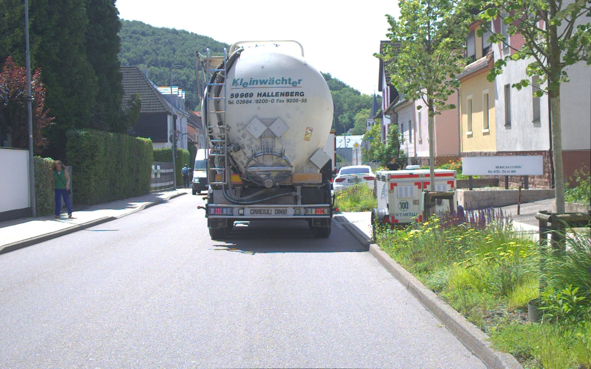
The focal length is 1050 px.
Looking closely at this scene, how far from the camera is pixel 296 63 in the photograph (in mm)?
19270

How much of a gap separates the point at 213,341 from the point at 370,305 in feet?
8.98

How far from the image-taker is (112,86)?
4460 centimetres

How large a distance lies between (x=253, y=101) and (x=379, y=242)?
359 centimetres

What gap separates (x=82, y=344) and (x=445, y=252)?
5884 millimetres

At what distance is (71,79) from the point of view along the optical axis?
41653 millimetres

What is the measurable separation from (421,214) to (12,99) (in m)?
14.5

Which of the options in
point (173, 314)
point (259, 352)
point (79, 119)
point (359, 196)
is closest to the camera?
point (259, 352)

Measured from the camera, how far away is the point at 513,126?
38760 millimetres

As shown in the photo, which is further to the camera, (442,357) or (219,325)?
(219,325)

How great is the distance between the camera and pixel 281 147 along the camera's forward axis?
62.5ft

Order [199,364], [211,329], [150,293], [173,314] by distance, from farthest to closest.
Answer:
[150,293], [173,314], [211,329], [199,364]

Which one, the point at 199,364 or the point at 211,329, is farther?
the point at 211,329

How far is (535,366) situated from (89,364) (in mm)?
3363

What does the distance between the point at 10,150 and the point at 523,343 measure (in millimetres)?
20688

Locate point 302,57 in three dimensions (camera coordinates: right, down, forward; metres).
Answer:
(0.17, -2.27, 19.45)

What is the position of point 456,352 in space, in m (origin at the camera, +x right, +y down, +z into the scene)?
(1.34, 1.41, 8.69)

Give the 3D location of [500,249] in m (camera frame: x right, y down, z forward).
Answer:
(2.41, 0.79, 12.27)

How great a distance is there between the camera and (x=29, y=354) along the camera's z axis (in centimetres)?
853

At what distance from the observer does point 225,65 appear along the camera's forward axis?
19999 millimetres

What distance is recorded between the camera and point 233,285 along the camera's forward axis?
44.7ft

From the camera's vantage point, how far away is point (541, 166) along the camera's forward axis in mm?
32777

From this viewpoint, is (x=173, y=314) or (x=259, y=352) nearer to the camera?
(x=259, y=352)
